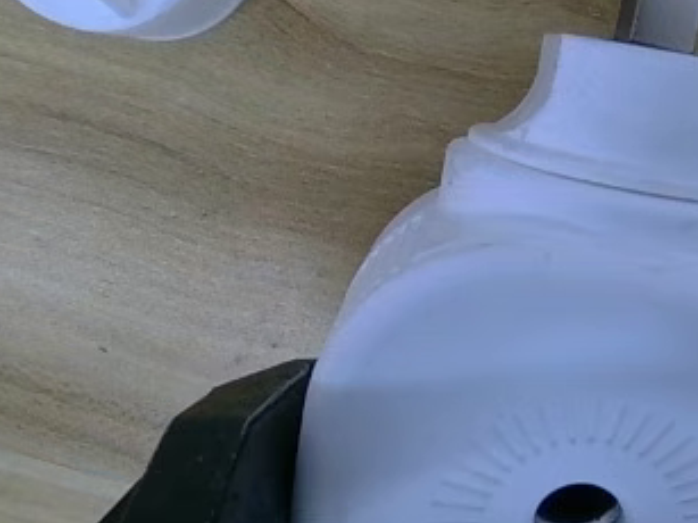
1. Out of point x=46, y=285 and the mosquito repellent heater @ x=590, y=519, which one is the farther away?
Point x=46, y=285
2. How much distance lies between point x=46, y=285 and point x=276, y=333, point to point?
0.033m
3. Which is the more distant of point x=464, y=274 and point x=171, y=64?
Point x=171, y=64
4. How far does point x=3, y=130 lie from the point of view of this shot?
0.125m
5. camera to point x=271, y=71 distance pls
0.117m
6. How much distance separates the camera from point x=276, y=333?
0.127m
